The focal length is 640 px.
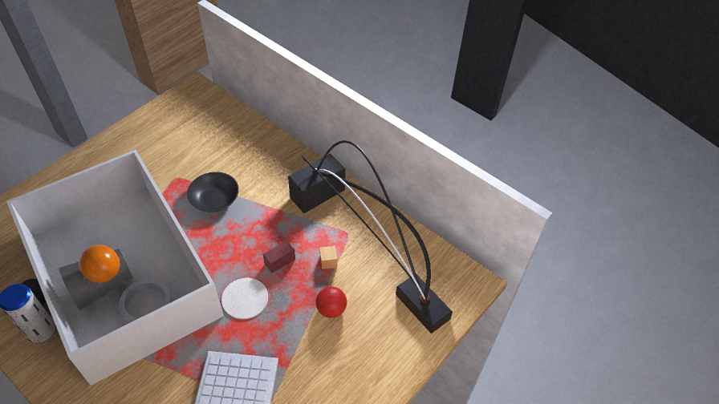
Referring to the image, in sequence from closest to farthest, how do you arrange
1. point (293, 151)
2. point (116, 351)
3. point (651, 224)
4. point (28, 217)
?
point (116, 351) < point (28, 217) < point (293, 151) < point (651, 224)

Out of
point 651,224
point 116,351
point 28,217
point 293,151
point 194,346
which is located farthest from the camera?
point 651,224

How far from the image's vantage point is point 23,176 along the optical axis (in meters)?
2.57

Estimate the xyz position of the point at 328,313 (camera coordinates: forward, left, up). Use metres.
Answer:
(1.203, 0.058, -0.209)

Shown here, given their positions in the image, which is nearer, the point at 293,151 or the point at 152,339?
the point at 152,339

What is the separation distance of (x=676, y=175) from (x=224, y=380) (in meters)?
2.24

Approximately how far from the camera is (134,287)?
48.58 inches

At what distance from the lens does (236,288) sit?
1.26m

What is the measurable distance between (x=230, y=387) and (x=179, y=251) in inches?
12.82

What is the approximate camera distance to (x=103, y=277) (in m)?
1.14

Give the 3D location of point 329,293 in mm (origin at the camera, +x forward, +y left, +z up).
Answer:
(1207, 57, -173)

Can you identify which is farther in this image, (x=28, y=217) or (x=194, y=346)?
(x=28, y=217)

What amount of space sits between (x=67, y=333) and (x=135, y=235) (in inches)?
11.03

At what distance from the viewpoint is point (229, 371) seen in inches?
45.12

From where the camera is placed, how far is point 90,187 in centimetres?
132.3

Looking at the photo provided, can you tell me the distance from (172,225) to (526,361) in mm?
1366

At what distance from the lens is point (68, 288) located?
45.77 inches

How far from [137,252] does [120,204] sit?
0.453 feet

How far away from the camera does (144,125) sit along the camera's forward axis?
1.54m

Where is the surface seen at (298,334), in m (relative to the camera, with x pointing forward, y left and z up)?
(1.212, 0.116, -0.252)

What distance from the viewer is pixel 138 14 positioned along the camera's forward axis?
255.4 cm

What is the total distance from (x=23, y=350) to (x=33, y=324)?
81mm

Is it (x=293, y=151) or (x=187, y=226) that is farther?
(x=293, y=151)
